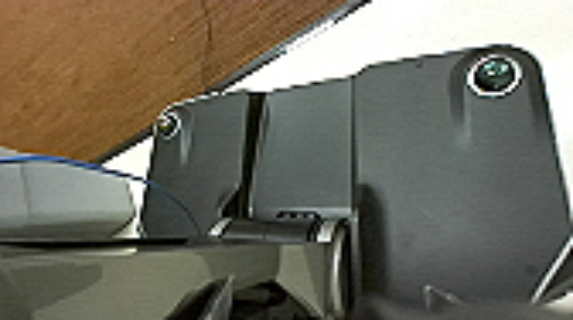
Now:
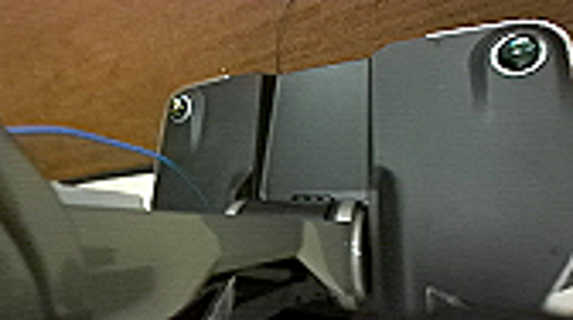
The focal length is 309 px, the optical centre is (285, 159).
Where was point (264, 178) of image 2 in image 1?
[251, 195]
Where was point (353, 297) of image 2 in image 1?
[332, 318]
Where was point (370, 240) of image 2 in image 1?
[351, 257]
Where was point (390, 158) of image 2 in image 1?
[373, 177]
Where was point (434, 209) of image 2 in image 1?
[414, 228]
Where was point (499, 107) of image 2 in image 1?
[476, 127]
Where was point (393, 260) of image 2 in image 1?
[375, 279]
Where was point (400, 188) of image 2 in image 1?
[382, 207]
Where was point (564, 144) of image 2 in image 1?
[538, 165]
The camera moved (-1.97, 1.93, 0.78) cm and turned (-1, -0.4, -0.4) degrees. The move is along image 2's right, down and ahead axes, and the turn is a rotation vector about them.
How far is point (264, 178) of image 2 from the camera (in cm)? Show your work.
Same point in image 1: (251, 195)
Lens distortion: small
Without the rotation = (251, 195) rotated by (1, 0.4, 0.4) degrees = (253, 189)
Parallax in x = 253 - 264 = -11 px
Pixels from centre = 253 - 285 = -32 px
Depth = (focal length * move right - pixels from centre * move ahead) / parallax = (309 * (-1.97) - (-32) * 0.78) / (-11) = (-608.73 - (-24.96)) / (-11) = -583.77 / (-11) = 53.1 cm
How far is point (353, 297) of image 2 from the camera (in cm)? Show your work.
Same point in image 1: (332, 318)
Lens distortion: small
Without the rotation = (332, 318) rotated by (1, 0.4, 0.4) degrees = (333, 312)
Parallax in x = 333 - 353 = -20 px
Pixels from centre = 333 - 285 = 48 px
Depth = (focal length * move right - pixels from centre * move ahead) / parallax = (309 * (-1.97) - 48 * 0.78) / (-20) = (-608.73 - 37.44) / (-20) = -646.17 / (-20) = 32.3 cm
